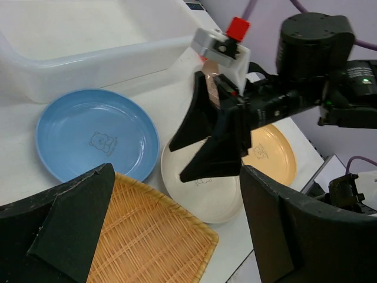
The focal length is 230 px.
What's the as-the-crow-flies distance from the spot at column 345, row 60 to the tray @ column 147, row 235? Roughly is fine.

Roughly 35 cm in a straight line.

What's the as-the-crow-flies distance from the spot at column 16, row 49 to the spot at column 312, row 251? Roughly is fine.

Roughly 52 cm in a straight line.

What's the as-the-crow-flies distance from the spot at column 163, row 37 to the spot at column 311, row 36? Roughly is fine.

Roughly 42 cm in a straight line.

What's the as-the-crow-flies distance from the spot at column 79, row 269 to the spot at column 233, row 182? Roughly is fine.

Roughly 42 cm in a straight line.

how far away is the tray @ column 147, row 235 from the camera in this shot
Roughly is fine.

It's about 36 cm away.

